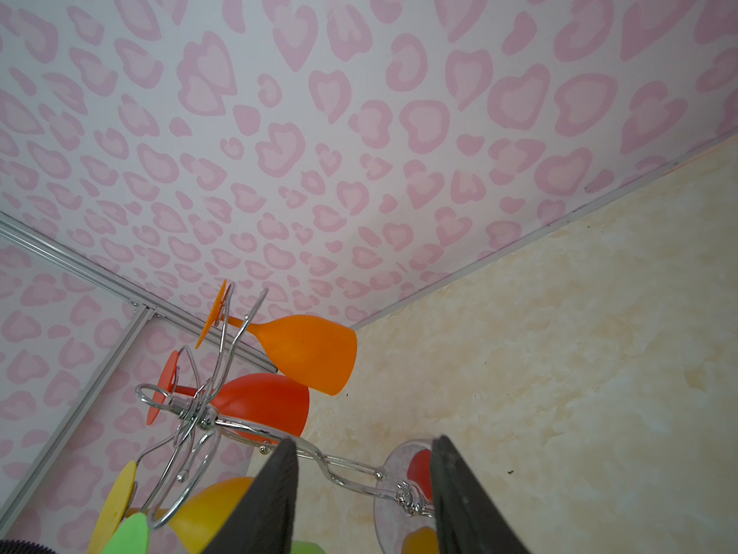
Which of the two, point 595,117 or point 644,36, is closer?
point 644,36

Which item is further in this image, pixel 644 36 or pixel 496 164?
pixel 496 164

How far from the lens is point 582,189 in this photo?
0.477 meters

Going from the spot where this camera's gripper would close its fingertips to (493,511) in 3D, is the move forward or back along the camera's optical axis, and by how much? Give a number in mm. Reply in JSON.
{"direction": "back", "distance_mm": 27}

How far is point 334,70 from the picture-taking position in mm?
411

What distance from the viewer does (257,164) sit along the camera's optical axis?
20.47 inches

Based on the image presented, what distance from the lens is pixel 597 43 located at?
1.172 ft

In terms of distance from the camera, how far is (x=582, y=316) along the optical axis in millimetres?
394

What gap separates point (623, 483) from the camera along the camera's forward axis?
29.2cm

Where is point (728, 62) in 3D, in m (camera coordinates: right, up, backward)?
(0.395, 0.222, -0.355)

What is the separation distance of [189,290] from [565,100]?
84.6 cm

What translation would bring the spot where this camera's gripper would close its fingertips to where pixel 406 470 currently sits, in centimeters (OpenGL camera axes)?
(5.7, -21.2, -35.7)

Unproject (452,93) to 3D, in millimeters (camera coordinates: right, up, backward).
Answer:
(108, 225, -411)

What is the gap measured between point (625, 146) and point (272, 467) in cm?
55.0

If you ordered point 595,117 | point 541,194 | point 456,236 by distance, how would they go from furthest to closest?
point 456,236 → point 541,194 → point 595,117

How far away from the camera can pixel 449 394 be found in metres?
0.471

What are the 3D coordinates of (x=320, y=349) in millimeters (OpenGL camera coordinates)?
(-56, -78, -355)

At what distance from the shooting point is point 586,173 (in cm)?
46.0

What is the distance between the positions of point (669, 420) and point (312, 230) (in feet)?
1.774

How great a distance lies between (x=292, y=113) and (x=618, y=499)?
0.564m

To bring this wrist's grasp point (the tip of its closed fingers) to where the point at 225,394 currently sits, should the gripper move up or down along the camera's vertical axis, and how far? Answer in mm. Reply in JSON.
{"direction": "down", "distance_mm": 82}

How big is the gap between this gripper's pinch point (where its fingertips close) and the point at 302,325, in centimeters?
27.7

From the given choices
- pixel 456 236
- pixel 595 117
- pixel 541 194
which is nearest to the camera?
pixel 595 117

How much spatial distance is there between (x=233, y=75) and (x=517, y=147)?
413 mm

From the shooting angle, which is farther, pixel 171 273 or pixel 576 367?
pixel 171 273

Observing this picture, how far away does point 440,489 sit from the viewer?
0.081 m

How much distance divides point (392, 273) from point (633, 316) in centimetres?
39.1
